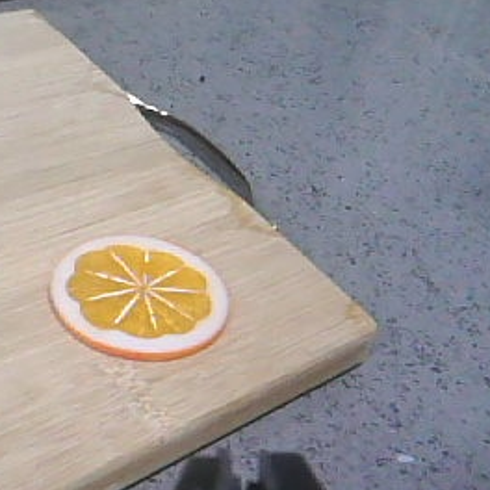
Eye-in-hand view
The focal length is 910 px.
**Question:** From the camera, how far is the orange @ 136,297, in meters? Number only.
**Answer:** 0.296

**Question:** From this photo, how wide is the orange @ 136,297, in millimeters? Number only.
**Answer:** 58

